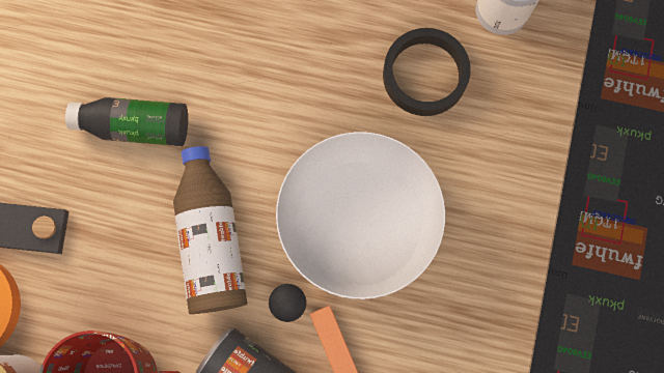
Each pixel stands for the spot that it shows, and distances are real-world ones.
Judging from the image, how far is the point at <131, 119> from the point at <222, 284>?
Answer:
0.203 m
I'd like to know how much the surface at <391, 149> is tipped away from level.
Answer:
80°
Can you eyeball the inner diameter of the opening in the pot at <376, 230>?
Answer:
0.167 m
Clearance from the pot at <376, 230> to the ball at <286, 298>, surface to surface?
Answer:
0.016 m
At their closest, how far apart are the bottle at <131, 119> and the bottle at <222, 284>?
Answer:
0.010 m
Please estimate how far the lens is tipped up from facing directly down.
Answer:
11°
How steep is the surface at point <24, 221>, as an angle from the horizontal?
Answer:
0°
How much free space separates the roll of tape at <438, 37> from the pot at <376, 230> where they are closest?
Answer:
0.057 m
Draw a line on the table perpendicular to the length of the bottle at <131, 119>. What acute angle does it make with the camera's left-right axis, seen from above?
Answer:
85°
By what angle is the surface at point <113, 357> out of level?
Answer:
0°
